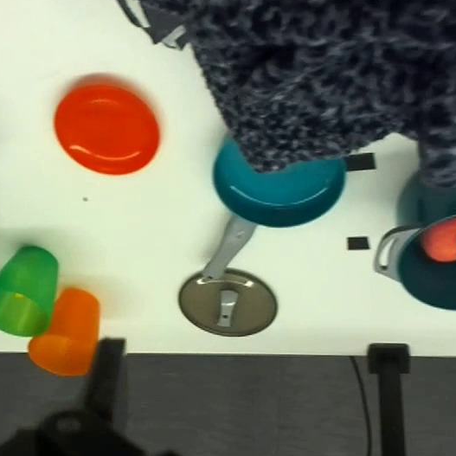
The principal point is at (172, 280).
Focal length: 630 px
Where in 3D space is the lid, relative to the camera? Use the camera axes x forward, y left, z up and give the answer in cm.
(72.5, -6.4, -2.9)
